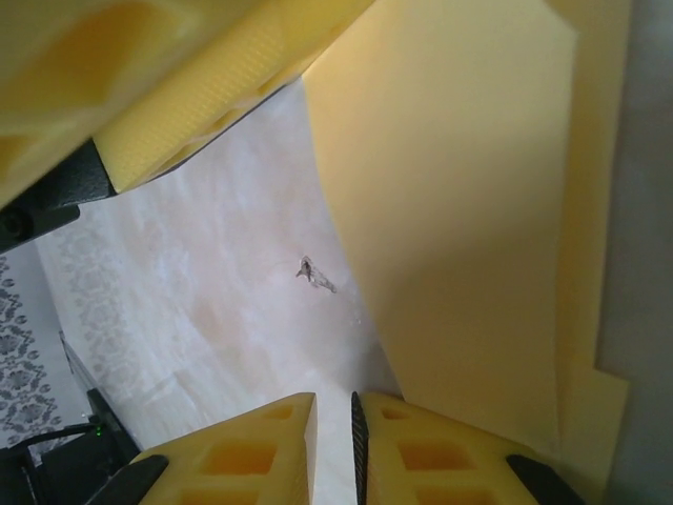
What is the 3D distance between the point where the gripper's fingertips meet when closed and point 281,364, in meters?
0.034

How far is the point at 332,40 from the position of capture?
0.236ft

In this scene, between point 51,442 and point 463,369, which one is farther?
point 51,442

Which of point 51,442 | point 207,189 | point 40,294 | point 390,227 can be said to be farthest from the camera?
point 40,294

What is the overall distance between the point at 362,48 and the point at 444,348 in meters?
0.054

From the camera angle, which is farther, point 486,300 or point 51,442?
point 51,442

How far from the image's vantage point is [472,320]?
6.9 cm

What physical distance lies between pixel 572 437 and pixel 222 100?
73 mm

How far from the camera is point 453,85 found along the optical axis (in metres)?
0.060

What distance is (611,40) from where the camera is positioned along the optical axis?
4.5 cm

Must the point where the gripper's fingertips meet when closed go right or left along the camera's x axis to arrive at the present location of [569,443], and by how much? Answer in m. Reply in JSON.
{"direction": "right", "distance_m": 0.034}

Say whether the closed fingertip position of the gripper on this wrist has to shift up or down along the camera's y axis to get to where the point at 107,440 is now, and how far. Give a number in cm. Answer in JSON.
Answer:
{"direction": "down", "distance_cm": 14.7}

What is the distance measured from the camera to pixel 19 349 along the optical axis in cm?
61.8

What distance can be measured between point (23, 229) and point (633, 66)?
3.89 inches

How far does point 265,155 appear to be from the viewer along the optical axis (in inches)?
3.94

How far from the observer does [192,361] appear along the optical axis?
0.606 feet

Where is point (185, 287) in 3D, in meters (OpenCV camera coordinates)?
(-0.061, 0.012, 0.166)

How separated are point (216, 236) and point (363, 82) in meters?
0.078

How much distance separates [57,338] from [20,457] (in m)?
0.317

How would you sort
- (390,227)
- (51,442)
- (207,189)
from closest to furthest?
(390,227) < (207,189) < (51,442)

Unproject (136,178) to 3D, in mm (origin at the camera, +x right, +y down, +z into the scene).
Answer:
(-35, -14, 73)

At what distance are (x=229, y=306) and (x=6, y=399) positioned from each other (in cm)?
69.3

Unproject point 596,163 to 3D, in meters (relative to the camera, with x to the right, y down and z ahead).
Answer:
(0.031, -0.011, 0.049)

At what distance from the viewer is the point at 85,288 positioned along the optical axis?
353 mm

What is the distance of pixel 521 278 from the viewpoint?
6.0 centimetres

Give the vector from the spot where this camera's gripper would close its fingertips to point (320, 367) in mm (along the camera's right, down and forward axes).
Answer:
(-5, -7, 14)

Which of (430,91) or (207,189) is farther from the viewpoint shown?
(207,189)
